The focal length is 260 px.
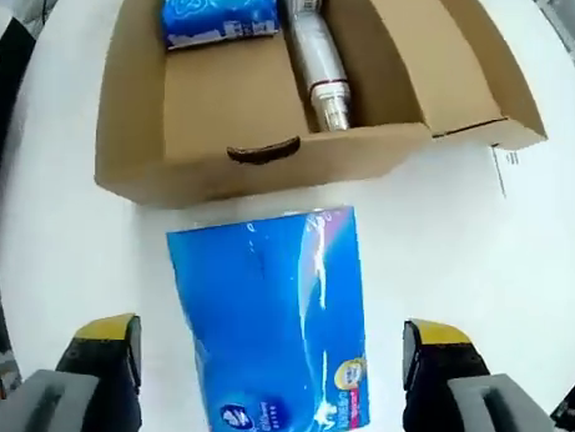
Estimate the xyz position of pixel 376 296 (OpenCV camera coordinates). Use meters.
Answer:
(0.067, 0.060, 0.183)

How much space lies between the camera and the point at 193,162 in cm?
9.4

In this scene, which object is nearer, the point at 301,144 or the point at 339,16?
the point at 301,144

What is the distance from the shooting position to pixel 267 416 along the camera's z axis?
0.104 m

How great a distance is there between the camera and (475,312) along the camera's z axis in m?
0.188

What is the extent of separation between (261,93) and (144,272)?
16.7 cm

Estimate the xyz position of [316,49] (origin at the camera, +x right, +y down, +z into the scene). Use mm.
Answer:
(24, -122, 165)

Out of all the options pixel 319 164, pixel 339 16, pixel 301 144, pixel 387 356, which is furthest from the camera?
pixel 387 356

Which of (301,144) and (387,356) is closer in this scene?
(301,144)

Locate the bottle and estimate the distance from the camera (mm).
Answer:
[321, 69], 164 mm

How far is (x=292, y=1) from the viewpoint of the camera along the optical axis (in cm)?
16.2

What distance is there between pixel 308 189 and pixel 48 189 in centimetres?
24.9

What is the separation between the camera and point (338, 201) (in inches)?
7.43

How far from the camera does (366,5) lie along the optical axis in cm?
11.4

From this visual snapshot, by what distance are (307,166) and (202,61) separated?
0.148 meters

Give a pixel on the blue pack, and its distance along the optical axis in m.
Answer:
(271, 325), 0.109 m

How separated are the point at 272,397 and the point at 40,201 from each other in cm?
26.7

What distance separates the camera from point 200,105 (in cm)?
18.5

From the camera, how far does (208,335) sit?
0.109m
